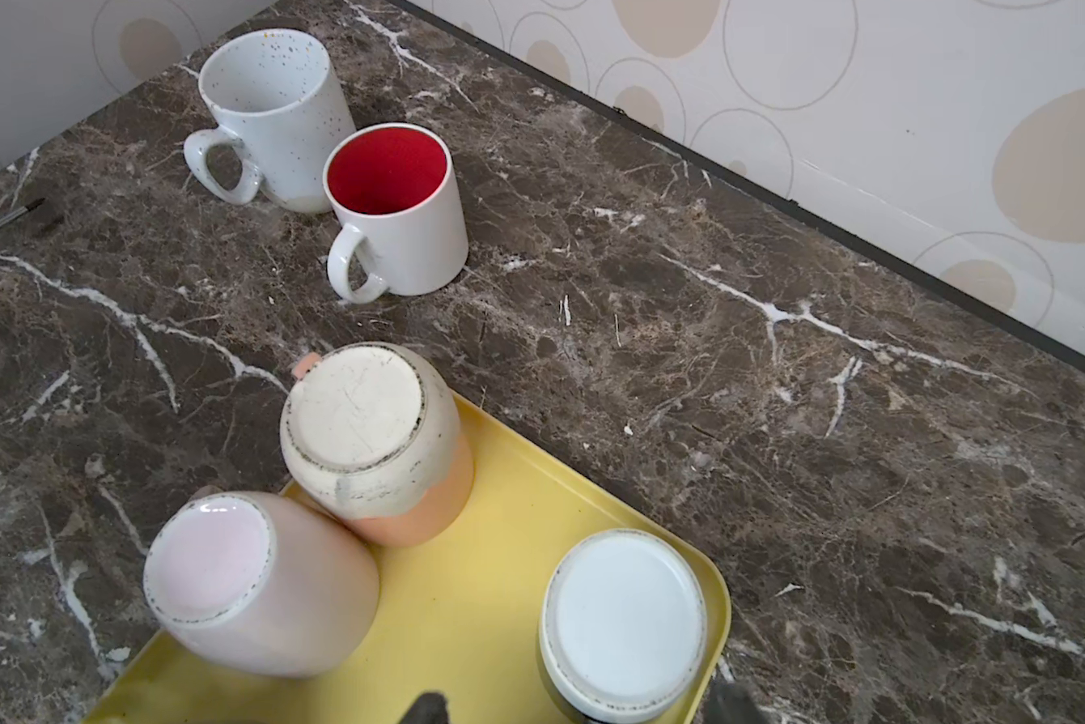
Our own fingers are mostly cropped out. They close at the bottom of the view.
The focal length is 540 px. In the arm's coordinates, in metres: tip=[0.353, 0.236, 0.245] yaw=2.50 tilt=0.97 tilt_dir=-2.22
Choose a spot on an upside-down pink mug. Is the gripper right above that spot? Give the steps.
Upside-down pink mug: at (259, 581)
Going straight down, the gripper lands at: (567, 722)
Gap right in the picture ≈ -0.129 m
Gap up in the picture ≈ 0.047 m
Picture right, in the arm's axes = (cos(yaw), sin(yaw)) = (cos(2.50), sin(2.50)) = (-0.801, 0.598)
Picture up, in the arm's axes = (-sin(yaw), cos(yaw)) = (-0.598, -0.801)
Move = gap right × picture right + gap up × picture up = -0.129 × (-0.801, 0.598) + 0.047 × (-0.598, -0.801) = (0.075, -0.115) m
Goal = tip + move = (0.353, 0.236) + (0.075, -0.115) = (0.428, 0.121) m
Distance to move = √(0.075² + (-0.115)²) = 0.137 m
Lined up (within 0.02 m)? 0.137 ≥ 0.02, so no
